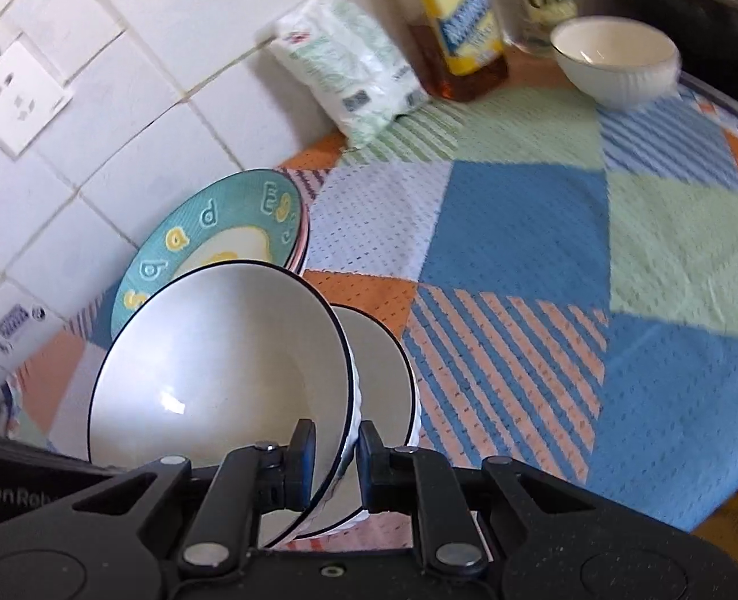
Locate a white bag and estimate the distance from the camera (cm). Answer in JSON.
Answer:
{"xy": [345, 68], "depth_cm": 33.6}

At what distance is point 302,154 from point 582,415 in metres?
0.363

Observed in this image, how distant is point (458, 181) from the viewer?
31.9 centimetres

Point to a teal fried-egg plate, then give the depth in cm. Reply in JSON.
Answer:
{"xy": [200, 236], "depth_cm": 37.3}

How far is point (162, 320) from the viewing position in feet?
0.517

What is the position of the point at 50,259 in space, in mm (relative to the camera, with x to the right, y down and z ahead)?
(-358, -55, 385)

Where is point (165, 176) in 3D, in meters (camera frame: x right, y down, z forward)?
(-0.206, -0.131, 0.392)

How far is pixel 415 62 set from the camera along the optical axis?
0.377 meters

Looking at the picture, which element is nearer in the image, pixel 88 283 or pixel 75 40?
pixel 75 40

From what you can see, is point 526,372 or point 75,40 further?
point 75,40

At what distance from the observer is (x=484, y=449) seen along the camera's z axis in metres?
0.204

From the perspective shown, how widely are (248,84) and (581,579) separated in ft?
1.404

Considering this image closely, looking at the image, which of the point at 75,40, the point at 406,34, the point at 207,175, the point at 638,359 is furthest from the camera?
the point at 207,175

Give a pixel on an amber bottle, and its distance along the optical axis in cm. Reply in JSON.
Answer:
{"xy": [459, 23], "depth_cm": 31.6}

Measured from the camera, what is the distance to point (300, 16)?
0.319 meters

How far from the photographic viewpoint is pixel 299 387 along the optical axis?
0.155m

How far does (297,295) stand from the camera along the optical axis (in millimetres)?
149

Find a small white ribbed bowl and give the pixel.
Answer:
(619,62)

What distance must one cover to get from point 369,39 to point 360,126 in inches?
3.37

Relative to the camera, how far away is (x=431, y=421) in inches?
8.83

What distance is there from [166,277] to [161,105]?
167 millimetres
